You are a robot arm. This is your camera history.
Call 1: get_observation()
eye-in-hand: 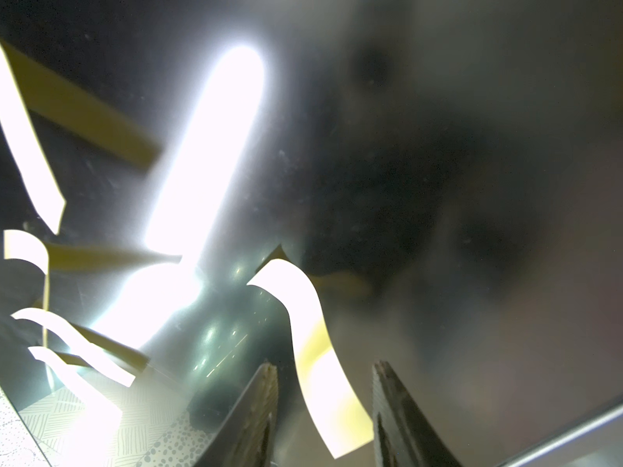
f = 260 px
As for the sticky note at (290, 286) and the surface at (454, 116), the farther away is the sticky note at (290, 286).
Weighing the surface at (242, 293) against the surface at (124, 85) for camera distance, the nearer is the surface at (124, 85).
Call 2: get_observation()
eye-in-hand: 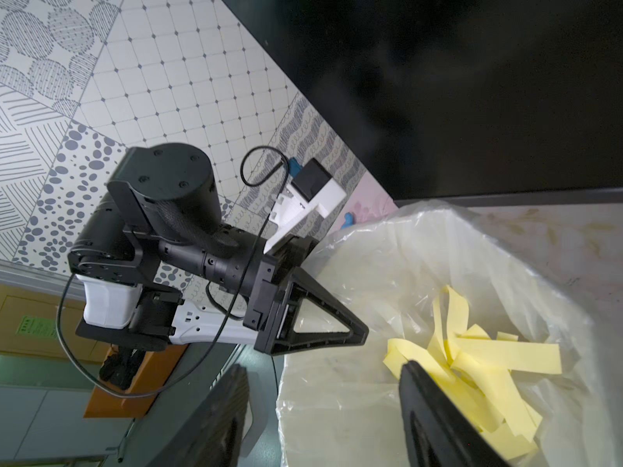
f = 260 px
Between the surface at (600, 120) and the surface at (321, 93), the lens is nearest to the surface at (600, 120).
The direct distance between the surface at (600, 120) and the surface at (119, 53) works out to 70 cm.
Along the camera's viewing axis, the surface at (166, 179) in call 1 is 10 cm out.
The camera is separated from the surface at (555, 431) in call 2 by 16 cm.
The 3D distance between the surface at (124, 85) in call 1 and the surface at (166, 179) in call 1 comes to 3 cm.
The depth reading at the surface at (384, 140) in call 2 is 26 cm.
